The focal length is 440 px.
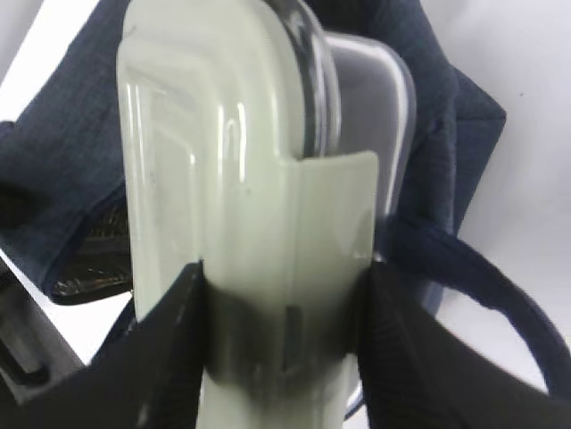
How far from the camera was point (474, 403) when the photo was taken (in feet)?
0.199

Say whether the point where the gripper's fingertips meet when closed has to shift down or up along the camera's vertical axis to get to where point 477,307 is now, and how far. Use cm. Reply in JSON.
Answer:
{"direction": "down", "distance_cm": 3.9}

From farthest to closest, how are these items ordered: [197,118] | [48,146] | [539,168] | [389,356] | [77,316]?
1. [77,316]
2. [539,168]
3. [48,146]
4. [197,118]
5. [389,356]

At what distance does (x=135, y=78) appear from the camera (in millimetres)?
134

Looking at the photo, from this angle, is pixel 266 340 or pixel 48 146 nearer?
pixel 266 340

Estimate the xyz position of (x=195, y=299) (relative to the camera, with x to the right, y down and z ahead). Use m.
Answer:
(-0.020, 0.022, 0.096)

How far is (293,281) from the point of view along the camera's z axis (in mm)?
95

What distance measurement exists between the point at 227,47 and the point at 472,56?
24.7 cm

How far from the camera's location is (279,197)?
9.1 cm

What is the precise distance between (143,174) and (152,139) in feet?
0.052

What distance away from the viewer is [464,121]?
0.819ft

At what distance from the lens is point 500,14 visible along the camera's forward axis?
29.0 cm

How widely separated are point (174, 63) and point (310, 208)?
5.3 cm

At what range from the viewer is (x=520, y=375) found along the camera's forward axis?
0.246 m

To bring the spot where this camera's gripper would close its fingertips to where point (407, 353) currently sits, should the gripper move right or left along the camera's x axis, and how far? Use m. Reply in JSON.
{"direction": "right", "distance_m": 0.022}

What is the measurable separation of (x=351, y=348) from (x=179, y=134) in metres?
0.071

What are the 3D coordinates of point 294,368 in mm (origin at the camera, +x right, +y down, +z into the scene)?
(2, 40, 102)

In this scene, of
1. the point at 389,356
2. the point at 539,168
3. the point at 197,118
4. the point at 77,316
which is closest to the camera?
the point at 389,356

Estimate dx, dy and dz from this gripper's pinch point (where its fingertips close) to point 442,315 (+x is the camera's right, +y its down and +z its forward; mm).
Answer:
(96, 46, 147)

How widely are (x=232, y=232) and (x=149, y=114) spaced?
0.186 ft

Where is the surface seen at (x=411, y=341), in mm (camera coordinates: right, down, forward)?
(22, 26, 79)

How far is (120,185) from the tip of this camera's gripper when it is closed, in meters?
0.123

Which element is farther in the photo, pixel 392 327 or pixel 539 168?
pixel 539 168

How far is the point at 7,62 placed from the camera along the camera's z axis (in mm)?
567

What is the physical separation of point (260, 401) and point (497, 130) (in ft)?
0.740

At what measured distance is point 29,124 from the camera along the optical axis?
0.202 m
